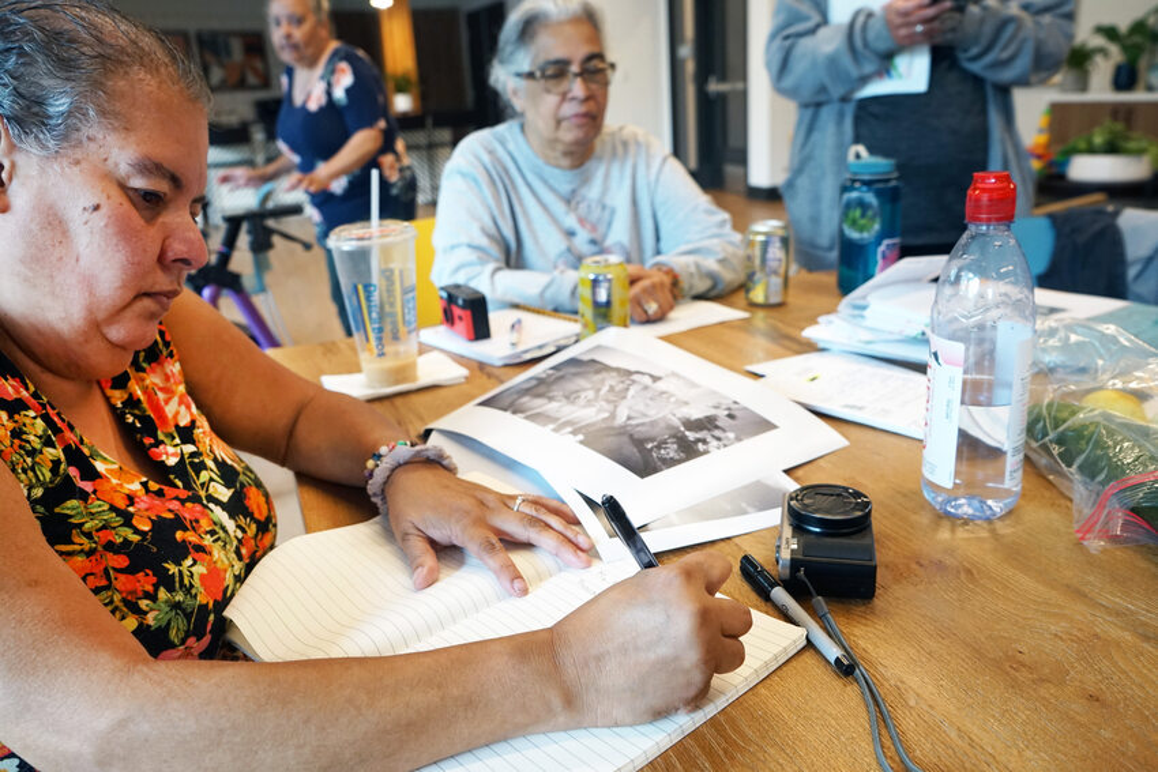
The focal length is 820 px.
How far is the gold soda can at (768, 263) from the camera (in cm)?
146.4
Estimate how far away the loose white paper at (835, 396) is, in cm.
103.3
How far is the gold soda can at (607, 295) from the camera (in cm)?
126.9
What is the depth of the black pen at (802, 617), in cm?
60.8
